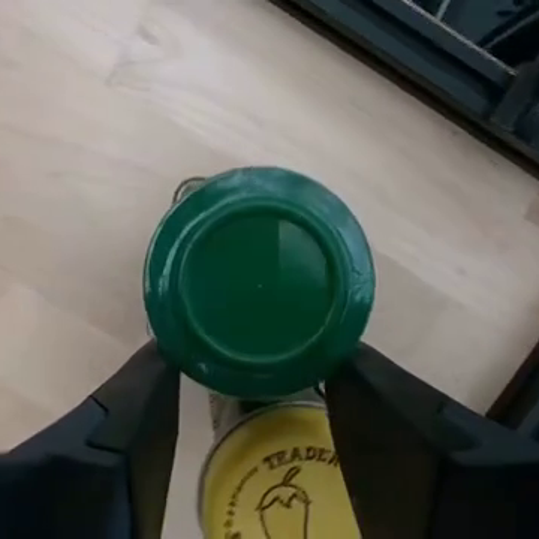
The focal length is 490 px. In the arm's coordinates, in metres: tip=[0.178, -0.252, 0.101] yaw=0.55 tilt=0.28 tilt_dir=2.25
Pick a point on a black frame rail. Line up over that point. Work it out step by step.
Black frame rail: pixel (509, 104)
Going straight down, the gripper lands at: (253, 354)
Gap right in the image ~ 0.101 m
Gap up in the image ~ 0.077 m
Image right, in the arm's axes = (cos(yaw), sin(yaw)) = (cos(0.55), sin(0.55)) = (0.853, 0.523)
Image up, in the arm's axes = (-sin(yaw), cos(yaw)) = (-0.523, 0.853)
Move = gap right * image right + gap up * image up = 0.101 * (0.853, 0.523) + 0.077 * (-0.523, 0.853) = (0.046, 0.119) m
Target = tip + move = (0.178, -0.252) + (0.046, 0.119) = (0.224, -0.133) m
Distance to move = sqrt(0.046**2 + 0.119**2) = 0.128 m
Lined up before the move (within 0.02 m)? 0.128 >= 0.02, so no
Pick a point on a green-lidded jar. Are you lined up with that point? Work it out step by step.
Green-lidded jar: pixel (259, 271)
Going straight down, the gripper lands at: (253, 354)
Gap right in the image ~ 0.000 m
Gap up in the image ~ 0.021 m
Image right, in the arm's axes = (cos(yaw), sin(yaw)) = (cos(0.55), sin(0.55)) = (0.853, 0.523)
Image up, in the arm's axes = (-sin(yaw), cos(yaw)) = (-0.523, 0.853)
Move = gap right * image right + gap up * image up = 0.000 * (0.853, 0.523) + 0.021 * (-0.523, 0.853) = (-0.011, 0.018) m
Target = tip + move = (0.178, -0.252) + (-0.011, 0.018) = (0.167, -0.234) m
Distance to move = sqrt((-0.011)**2 + 0.018**2) = 0.021 m
Lined up (within 0.02 m)? 0.021 >= 0.02, so no
